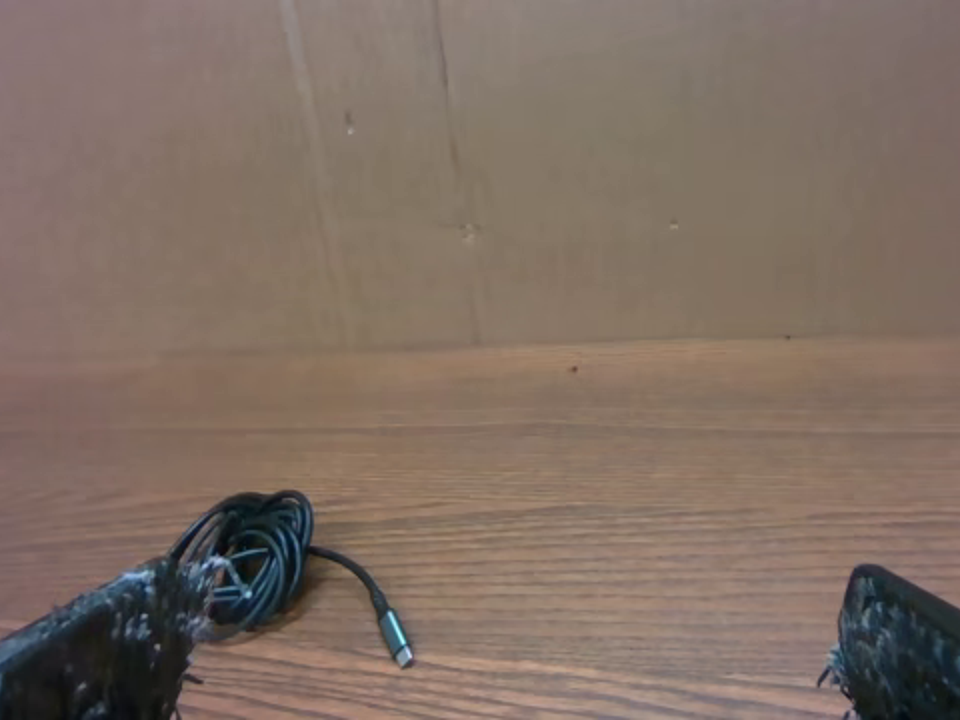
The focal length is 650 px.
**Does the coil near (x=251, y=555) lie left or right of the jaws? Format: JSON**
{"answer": "left"}

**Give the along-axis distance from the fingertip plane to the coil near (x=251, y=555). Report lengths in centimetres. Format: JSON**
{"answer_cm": 20.1}

